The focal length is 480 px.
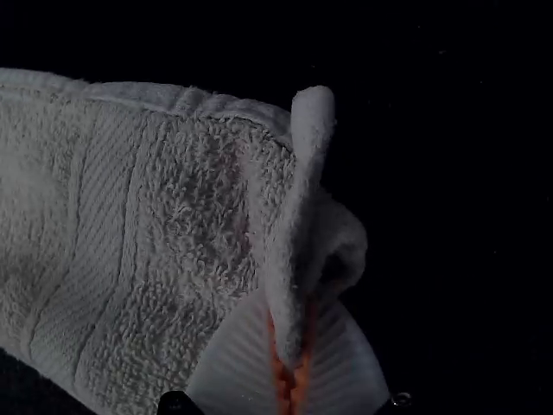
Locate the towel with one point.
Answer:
(186, 194)

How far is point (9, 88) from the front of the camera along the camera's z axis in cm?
15.6
